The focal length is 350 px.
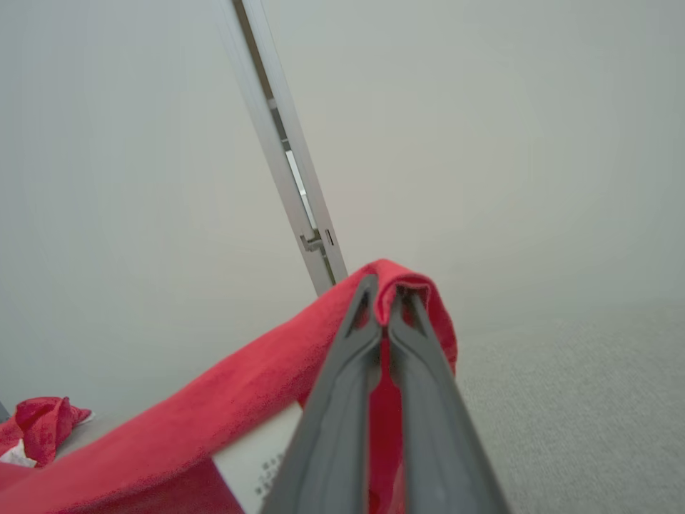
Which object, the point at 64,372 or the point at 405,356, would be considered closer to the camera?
the point at 405,356

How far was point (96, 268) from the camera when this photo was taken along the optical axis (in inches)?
32.01

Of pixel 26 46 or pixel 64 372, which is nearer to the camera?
pixel 26 46

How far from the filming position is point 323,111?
642mm

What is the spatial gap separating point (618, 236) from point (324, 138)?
1.949ft

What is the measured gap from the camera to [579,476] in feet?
0.79

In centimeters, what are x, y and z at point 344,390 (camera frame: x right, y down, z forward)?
(0.1, 2.6, 6.8)

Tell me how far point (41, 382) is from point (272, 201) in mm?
815

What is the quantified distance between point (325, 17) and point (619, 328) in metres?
0.64

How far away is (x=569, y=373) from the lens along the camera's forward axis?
0.34m

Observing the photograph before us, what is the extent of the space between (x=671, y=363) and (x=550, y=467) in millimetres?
176

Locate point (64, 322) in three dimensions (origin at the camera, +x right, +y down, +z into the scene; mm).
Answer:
(-658, 155, 875)

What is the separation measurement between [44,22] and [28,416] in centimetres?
68.0

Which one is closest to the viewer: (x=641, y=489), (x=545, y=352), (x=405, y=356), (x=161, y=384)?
(x=405, y=356)

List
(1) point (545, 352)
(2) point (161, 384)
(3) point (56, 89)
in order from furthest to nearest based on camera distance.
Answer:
1. (2) point (161, 384)
2. (3) point (56, 89)
3. (1) point (545, 352)

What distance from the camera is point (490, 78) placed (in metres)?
0.58

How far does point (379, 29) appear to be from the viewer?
0.58 meters

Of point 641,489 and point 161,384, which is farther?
point 161,384

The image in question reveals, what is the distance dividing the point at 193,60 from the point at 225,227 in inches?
12.15

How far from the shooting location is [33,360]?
3.048 ft

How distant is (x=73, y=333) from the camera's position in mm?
881

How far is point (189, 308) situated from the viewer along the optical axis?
0.81 m

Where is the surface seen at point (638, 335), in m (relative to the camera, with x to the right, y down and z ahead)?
(0.328, 0.088, 0.358)
